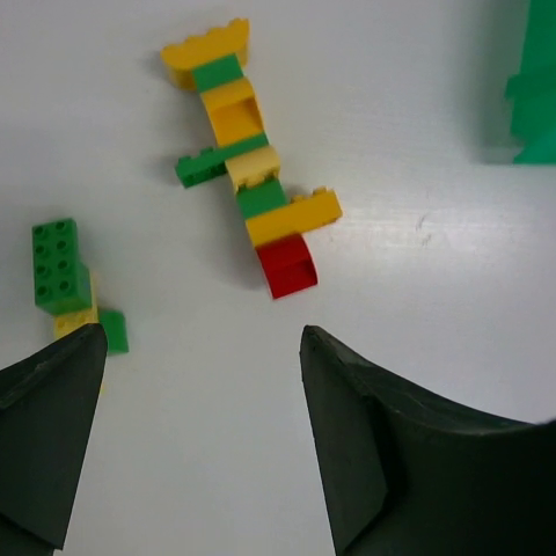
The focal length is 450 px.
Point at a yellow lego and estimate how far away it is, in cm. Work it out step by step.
Position in the image: (221, 41)
Edge pixels: (168, 72), (247, 41)
Span in pixels = sqrt((247 - 168)^2 + (72 - 41)^2) = 85 px
Physical span ≈ 5.6 cm
Distance = focal length * physical span / span in pixels = 450 * 5.6 / 85 = 29.6 cm
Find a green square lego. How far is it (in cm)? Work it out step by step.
Position in the image: (265, 197)
Edge pixels: (238, 206), (283, 190)
Span in pixels = sqrt((283 - 238)^2 + (206 - 190)^2) = 48 px
Physical span ≈ 3.2 cm
Distance = focal length * physical span / span in pixels = 450 * 3.2 / 48 = 30.0 cm
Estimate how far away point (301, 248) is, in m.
0.290
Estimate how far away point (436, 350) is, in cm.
37.0
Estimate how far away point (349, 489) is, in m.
0.096
